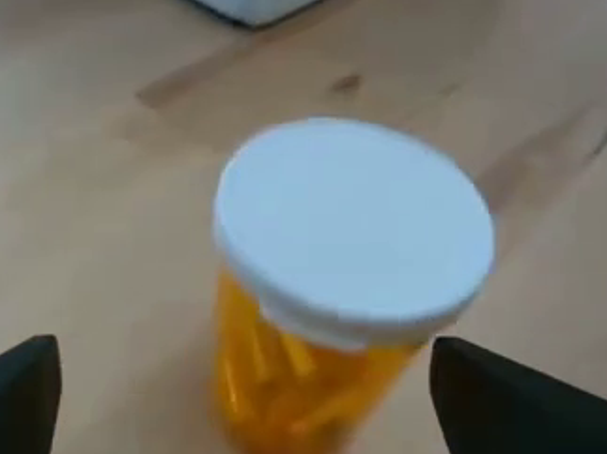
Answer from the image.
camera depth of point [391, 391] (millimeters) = 166
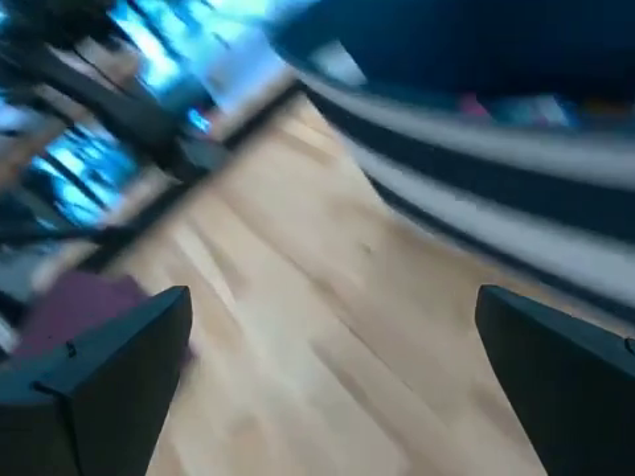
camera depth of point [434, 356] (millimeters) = 402
